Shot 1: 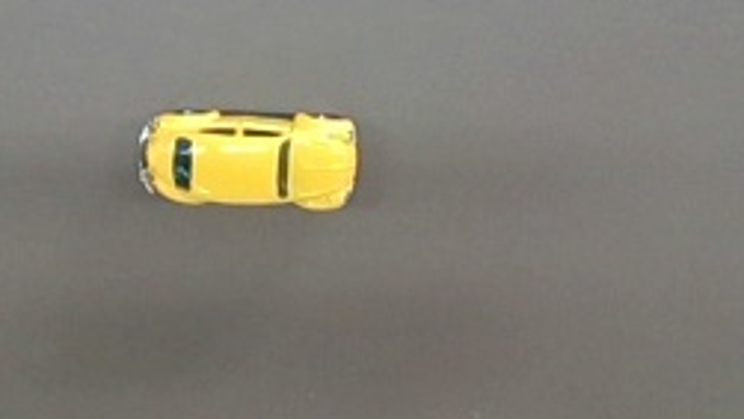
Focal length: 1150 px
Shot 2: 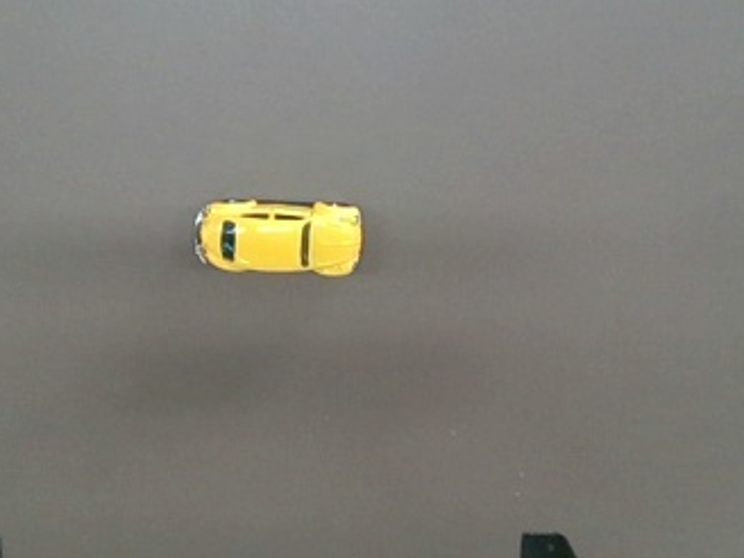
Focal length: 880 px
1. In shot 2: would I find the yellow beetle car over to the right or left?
left
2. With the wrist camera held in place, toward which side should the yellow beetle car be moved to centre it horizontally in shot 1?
right
